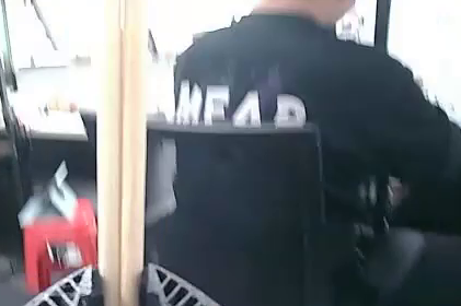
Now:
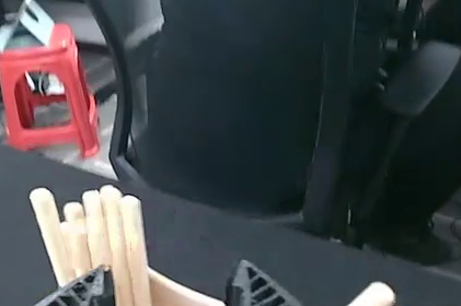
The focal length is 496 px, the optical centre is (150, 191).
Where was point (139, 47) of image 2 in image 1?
[156, 224]
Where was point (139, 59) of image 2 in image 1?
[152, 230]
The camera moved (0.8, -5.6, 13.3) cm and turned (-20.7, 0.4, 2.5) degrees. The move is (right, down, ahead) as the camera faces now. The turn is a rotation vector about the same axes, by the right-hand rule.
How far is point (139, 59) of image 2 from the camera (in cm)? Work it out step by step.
Match in image 1: (152, 230)
Lens distortion: small
Without the rotation = (152, 230) rotated by (20.7, -0.4, -2.5) degrees = (146, 47)
Disparity in y = 47 - 59 = -12 px
Pixels from centre = 47 - 191 = -144 px
Depth = (focal length * move down - pixels from centre * move ahead) / disparity = (496 * (-5.6) - (-144) * 13.3) / (-12) = (-2777.6 - (-1915.2)) / (-12) = -862.4 / (-12) = 71.9 cm
